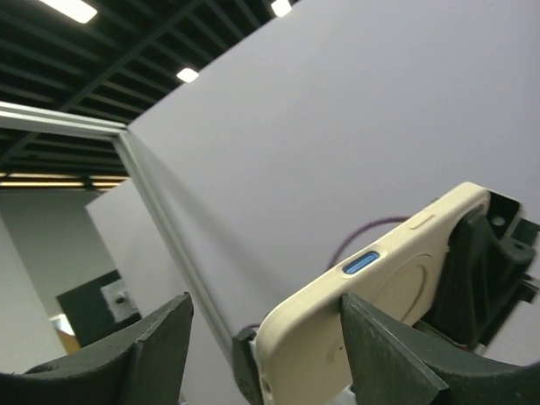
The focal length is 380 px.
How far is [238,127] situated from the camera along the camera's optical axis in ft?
2.66

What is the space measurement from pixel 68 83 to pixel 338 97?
2.39 m

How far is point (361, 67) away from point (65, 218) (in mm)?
3402

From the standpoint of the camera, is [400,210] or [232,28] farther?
[232,28]

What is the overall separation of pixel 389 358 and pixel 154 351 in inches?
2.13

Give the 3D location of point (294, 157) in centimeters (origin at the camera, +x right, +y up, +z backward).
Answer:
(5.1, 9.1, -77.6)

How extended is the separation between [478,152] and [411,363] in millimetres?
698

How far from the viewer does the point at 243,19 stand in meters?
2.88

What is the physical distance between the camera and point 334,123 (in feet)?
2.45

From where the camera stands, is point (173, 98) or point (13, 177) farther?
point (13, 177)

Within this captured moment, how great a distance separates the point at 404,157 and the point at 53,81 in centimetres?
246.2

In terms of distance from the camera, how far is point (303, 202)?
77.7 centimetres

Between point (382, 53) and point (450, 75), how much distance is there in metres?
0.13

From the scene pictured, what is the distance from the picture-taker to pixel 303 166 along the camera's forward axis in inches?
30.39

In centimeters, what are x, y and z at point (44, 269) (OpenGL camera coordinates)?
(-177.2, -52.6, -296.9)

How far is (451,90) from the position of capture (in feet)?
2.22

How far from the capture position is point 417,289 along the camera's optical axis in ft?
0.61

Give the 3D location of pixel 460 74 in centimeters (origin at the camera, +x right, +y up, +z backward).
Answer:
(33.8, 22.7, -67.0)

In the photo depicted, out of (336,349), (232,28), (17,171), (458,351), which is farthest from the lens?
(17,171)

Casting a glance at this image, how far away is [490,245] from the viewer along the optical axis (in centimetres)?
21.5

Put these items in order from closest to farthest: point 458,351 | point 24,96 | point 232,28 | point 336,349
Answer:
point 458,351, point 336,349, point 24,96, point 232,28

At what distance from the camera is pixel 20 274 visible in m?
2.70
